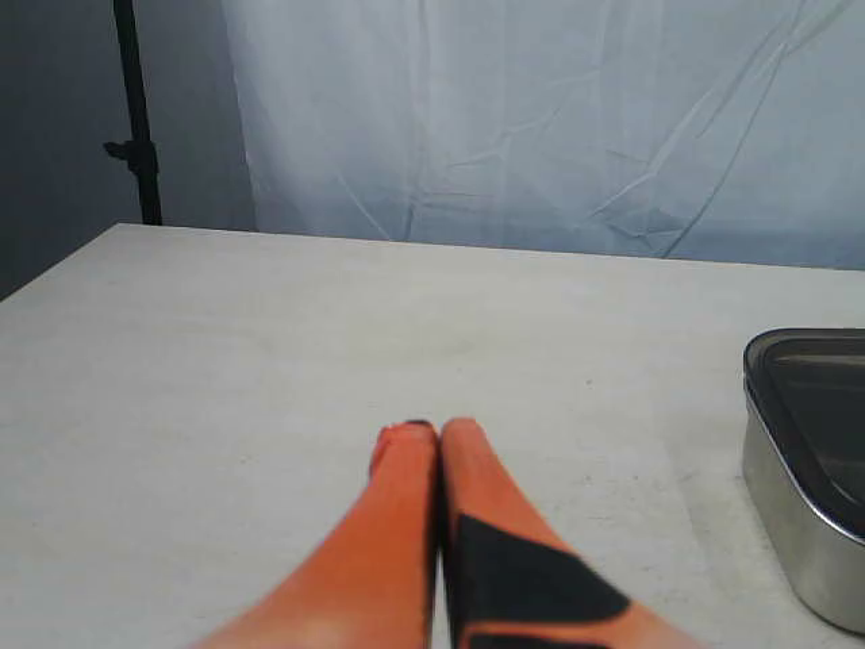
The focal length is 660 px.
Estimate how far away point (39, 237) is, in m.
0.850
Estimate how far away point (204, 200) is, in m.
0.785
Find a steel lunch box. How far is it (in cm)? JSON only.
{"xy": [796, 542], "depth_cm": 32.2}
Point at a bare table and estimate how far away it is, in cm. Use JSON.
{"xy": [242, 406], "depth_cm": 45.3}
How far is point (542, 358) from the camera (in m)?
0.518
